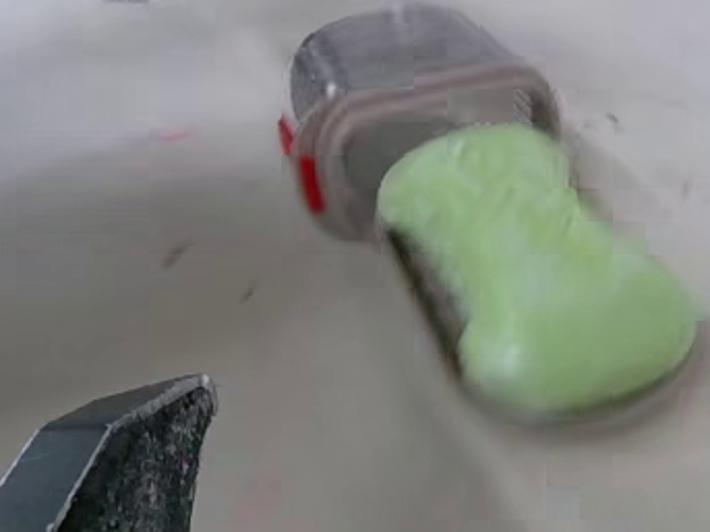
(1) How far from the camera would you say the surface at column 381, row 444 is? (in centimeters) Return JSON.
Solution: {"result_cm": 16.3}
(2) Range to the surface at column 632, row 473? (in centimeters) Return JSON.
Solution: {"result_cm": 14.7}
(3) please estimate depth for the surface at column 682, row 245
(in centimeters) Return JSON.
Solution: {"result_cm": 20.8}
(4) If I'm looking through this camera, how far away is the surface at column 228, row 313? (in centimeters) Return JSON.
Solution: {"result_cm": 20.9}
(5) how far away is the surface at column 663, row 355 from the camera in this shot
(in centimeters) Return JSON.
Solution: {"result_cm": 15.5}
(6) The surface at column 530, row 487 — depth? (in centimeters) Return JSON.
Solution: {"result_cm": 14.8}
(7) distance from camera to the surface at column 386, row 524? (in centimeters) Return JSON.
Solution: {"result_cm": 14.5}
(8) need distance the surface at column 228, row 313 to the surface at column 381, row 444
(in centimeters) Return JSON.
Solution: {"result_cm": 6.4}
